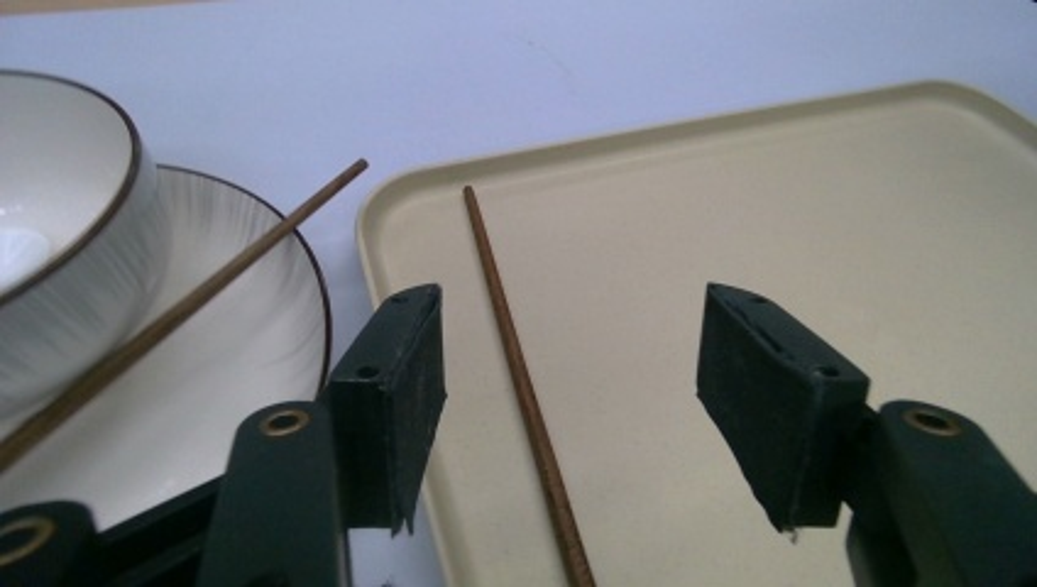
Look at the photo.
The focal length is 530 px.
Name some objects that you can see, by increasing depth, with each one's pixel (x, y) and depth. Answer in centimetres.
1. white bowl: [37, 368], 12.8 cm
2. brown wooden chopstick: [47, 419], 13.7 cm
3. brown wooden chopstick: [573, 541], 15.6 cm
4. white plate: [167, 426], 16.5 cm
5. beige tray: [898, 223], 25.4 cm

